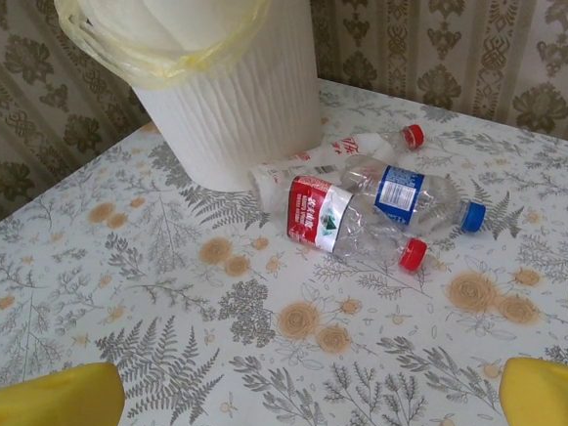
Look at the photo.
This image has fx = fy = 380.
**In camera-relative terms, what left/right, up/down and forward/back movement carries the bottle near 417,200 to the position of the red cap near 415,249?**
Left 0.3 inches; down 2.0 inches; back 0.8 inches.

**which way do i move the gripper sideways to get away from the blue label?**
Left.

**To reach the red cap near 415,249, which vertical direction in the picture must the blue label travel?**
Down.

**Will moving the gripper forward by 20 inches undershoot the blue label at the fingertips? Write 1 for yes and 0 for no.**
0

